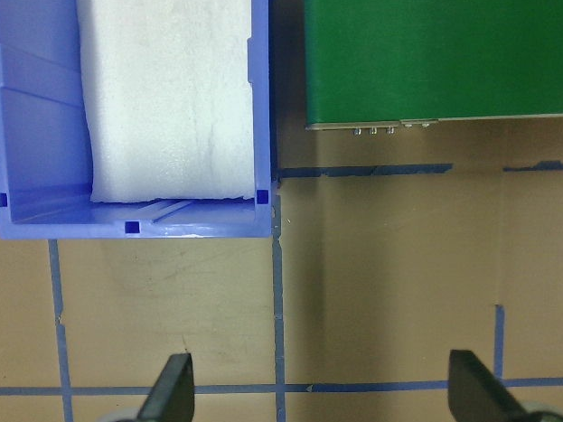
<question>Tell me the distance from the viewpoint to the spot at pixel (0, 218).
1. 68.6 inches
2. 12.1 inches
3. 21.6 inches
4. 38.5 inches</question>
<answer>2.</answer>
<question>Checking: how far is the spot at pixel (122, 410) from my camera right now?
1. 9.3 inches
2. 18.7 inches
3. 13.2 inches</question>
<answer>2.</answer>
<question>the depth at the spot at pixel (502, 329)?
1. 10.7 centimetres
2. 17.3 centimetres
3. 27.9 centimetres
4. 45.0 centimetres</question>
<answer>4.</answer>
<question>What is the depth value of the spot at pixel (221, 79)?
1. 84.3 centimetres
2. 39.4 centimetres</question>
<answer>2.</answer>
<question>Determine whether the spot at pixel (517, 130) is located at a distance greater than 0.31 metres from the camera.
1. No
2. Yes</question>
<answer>2.</answer>
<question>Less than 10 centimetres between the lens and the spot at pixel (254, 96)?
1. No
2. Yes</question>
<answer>1.</answer>
